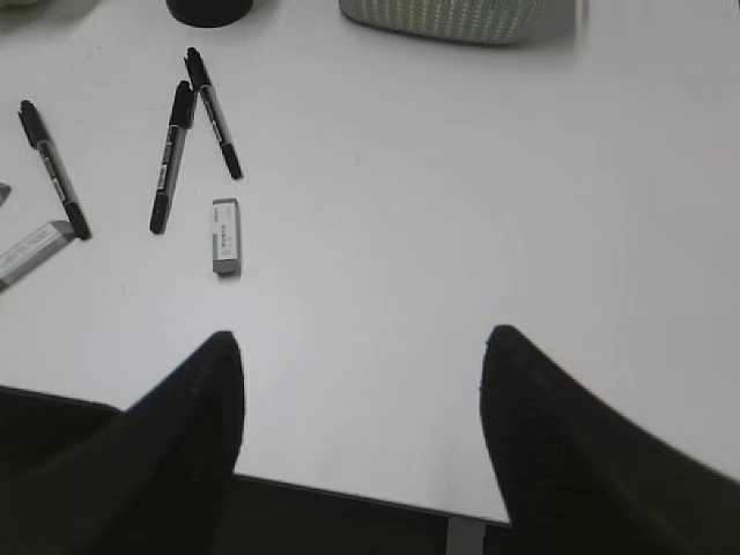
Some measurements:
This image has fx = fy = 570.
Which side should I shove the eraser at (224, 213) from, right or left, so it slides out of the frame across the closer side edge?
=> right
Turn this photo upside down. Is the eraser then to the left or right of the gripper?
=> right
